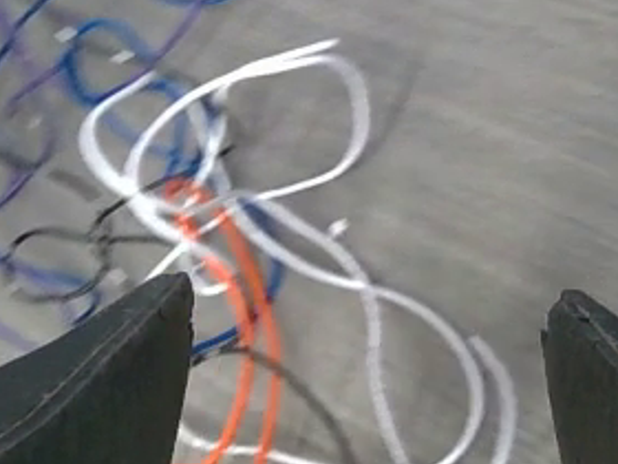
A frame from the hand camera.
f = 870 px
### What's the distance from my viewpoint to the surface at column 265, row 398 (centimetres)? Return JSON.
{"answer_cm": 22.6}

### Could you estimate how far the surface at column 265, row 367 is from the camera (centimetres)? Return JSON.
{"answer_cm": 22.7}

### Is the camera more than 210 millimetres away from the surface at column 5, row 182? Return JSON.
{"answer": true}

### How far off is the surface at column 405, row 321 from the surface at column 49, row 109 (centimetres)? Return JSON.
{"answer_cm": 13.5}

